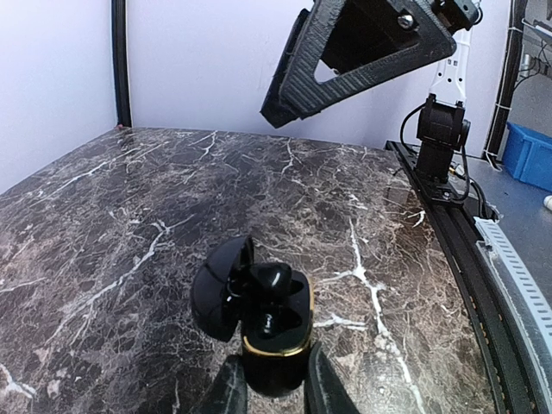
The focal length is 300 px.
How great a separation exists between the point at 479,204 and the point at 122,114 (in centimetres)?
88.9

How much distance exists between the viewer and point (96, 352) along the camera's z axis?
0.606 ft

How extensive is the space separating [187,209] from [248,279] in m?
0.293

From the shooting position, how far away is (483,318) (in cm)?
22.4

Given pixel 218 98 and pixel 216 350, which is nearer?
pixel 216 350

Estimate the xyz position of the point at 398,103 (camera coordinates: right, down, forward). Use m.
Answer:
(0.311, -0.251, 0.632)

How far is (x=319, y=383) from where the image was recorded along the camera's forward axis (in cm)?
7.1

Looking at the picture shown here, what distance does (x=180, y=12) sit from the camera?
60.7cm

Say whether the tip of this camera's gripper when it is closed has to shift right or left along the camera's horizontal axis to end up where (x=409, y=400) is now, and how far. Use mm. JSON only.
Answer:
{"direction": "right", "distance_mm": 98}

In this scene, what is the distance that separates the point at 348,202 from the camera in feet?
1.328

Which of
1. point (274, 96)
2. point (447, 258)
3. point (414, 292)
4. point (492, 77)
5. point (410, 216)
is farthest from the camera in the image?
point (492, 77)

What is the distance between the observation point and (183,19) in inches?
24.22

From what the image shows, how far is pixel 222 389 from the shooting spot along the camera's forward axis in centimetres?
6.9

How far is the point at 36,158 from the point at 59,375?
1.708 ft

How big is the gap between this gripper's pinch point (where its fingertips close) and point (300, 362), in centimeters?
1.7

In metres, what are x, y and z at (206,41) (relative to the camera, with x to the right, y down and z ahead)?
(-0.153, -0.409, 0.639)

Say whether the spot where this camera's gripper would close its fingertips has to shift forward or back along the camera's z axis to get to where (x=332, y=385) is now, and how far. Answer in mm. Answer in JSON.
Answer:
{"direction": "back", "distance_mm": 23}

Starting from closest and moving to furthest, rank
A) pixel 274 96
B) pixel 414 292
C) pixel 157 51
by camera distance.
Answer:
pixel 274 96, pixel 414 292, pixel 157 51

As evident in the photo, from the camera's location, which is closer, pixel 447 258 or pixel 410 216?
pixel 447 258

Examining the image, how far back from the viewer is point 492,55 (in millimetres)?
506

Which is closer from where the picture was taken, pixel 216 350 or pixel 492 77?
pixel 216 350

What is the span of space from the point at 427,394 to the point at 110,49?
92.1cm

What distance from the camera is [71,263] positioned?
0.265 metres

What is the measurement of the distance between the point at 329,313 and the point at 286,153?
1.241 ft

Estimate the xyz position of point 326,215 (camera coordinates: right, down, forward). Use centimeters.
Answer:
(7.4, 0.9, 37.4)

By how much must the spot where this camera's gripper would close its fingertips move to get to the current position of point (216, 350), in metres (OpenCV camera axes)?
(-0.041, 0.053, 0.110)

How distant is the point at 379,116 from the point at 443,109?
273 millimetres
